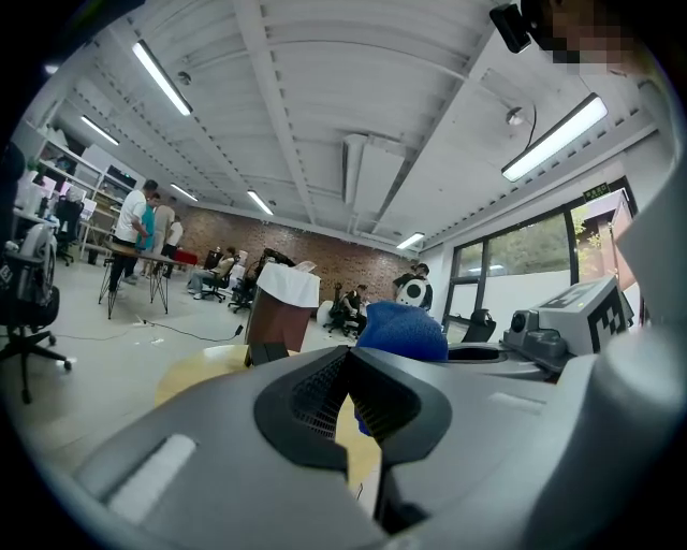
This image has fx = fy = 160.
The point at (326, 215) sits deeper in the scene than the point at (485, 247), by 175 cm.
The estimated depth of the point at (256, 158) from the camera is 249 cm.
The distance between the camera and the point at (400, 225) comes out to 382 cm.
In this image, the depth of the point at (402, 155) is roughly 158 cm.
